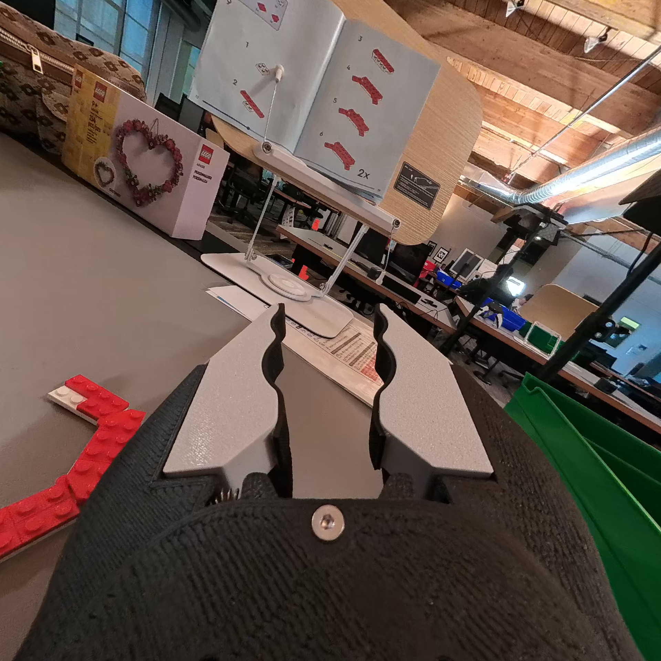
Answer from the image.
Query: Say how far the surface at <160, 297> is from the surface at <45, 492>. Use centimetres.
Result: Taking depth into account, the surface at <160, 297> and the surface at <45, 492> are 19.3 centimetres apart.
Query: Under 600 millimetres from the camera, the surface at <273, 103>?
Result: yes
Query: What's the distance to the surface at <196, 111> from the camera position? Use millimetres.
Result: The distance between the lens and the surface at <196, 111> is 3081 millimetres.
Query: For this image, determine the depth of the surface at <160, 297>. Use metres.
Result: The surface at <160, 297> lies at roughly 0.270 metres from the camera.
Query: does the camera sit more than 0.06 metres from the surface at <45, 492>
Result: yes
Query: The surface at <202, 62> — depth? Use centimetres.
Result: The surface at <202, 62> appears at a camera distance of 30.0 centimetres.
